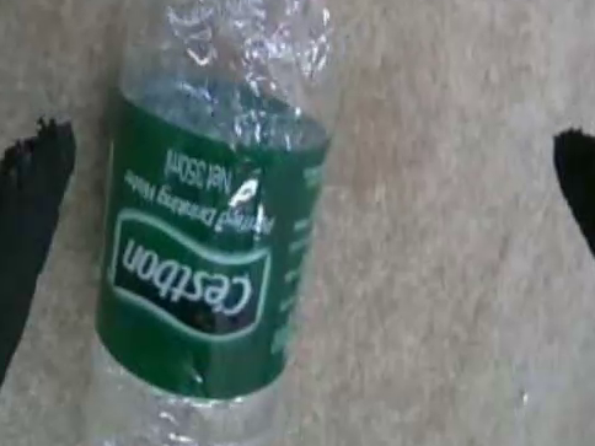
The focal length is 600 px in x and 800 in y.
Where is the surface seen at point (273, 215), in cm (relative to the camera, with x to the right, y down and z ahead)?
(-0.6, -0.2, 15.9)

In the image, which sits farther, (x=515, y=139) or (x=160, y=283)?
(x=515, y=139)

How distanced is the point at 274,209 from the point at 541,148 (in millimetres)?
268

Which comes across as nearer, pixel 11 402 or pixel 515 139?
pixel 11 402

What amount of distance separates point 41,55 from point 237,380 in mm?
92

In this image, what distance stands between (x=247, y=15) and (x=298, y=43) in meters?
0.015

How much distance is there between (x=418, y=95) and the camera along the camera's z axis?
28.9 centimetres

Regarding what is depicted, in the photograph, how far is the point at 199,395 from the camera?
16.6cm

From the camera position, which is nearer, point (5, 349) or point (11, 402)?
point (5, 349)

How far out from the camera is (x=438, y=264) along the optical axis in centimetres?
33.5

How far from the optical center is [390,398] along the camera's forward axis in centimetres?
33.9

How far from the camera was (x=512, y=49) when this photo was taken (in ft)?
1.077

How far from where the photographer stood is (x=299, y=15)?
6.11 inches

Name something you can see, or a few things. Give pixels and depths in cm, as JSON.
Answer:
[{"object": "green label", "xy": [214, 245], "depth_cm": 15.5}]

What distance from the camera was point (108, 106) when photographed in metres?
0.189

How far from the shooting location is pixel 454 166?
0.322m

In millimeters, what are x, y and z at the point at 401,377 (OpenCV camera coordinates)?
(57, 64, 341)

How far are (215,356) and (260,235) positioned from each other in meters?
0.028
